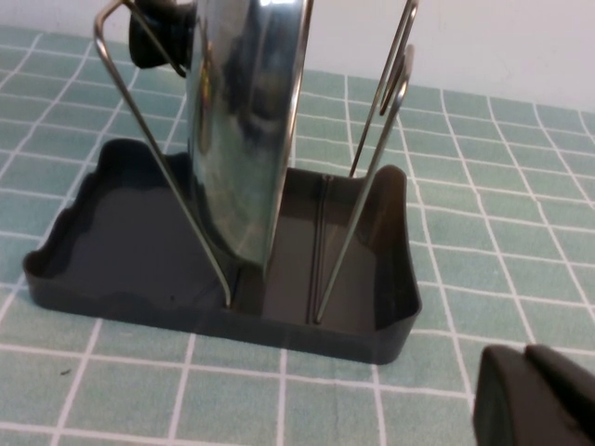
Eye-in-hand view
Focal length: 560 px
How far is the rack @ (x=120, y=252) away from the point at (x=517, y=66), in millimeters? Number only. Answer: 506
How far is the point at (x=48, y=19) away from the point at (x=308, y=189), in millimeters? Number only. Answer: 345
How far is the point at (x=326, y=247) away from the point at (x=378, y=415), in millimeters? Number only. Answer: 143
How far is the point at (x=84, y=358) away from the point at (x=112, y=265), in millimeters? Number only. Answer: 76
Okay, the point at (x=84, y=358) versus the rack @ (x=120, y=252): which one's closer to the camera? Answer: point at (x=84, y=358)
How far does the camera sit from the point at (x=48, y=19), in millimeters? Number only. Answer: 592
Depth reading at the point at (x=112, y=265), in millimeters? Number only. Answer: 389
